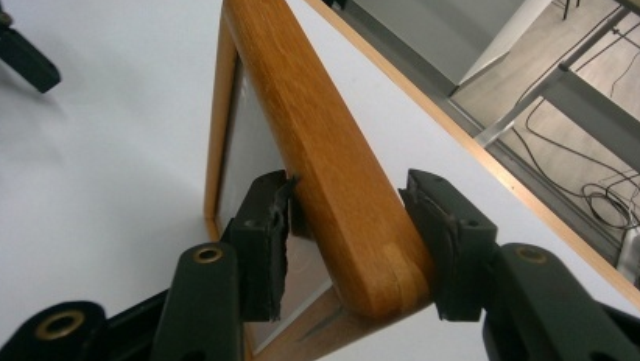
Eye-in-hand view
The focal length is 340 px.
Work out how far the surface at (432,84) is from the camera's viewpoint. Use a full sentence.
The surface at (432,84) lies at roughly 1772 millimetres from the camera.
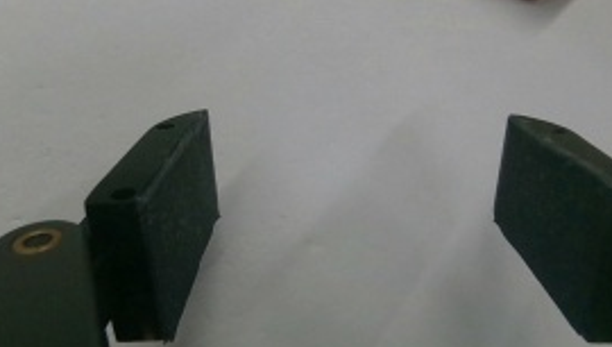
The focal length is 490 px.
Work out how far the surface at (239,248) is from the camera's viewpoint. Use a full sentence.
The surface at (239,248) lies at roughly 112 millimetres from the camera.
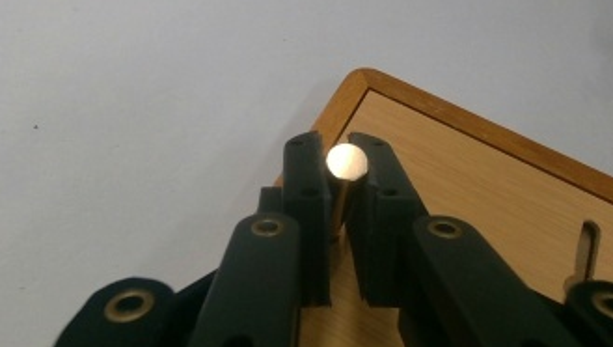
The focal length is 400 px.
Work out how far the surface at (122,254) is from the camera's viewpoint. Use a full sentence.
The surface at (122,254) lies at roughly 122 millimetres from the camera.
